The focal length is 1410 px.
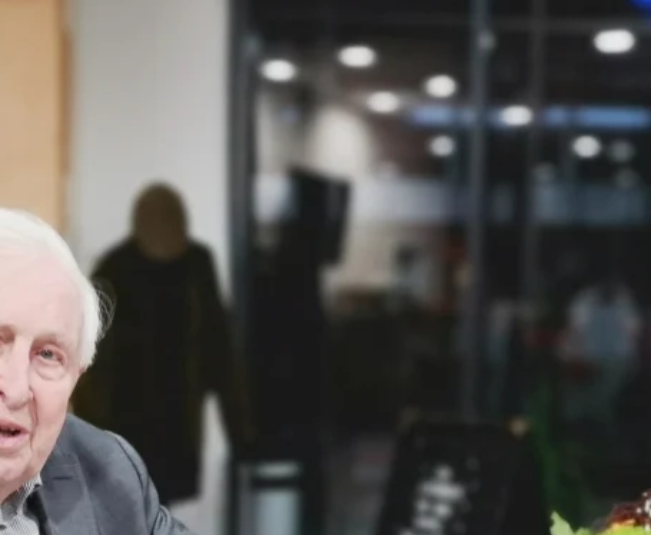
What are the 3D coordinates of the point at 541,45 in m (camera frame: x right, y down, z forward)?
(0.83, -0.85, 5.44)

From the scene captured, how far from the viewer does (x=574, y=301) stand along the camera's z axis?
17.8ft

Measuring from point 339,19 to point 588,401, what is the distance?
1.78m

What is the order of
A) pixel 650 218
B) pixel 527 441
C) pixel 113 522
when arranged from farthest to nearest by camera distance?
pixel 650 218 > pixel 527 441 > pixel 113 522

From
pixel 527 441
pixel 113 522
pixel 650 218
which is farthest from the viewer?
pixel 650 218

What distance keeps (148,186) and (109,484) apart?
11.4ft

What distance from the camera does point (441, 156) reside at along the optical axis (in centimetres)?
554

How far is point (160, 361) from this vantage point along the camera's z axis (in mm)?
5391

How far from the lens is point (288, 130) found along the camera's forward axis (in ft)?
18.4

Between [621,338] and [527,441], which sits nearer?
[527,441]

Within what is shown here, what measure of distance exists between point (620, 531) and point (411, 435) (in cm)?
272

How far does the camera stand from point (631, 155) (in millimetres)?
5367

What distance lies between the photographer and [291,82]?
5609mm

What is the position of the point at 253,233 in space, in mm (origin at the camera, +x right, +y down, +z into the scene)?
(-281, -130, 5589)

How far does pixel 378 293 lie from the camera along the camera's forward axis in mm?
5602

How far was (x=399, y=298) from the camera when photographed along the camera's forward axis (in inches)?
220

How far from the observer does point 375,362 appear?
5.60 meters

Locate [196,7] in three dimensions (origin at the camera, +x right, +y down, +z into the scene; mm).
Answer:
(-492, -992, 5519)

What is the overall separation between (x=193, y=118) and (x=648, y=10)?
5.80 feet

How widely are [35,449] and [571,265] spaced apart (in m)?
3.87

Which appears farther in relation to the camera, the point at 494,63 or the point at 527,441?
the point at 494,63

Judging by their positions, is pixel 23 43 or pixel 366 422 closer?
pixel 23 43

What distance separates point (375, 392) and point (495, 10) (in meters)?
1.55
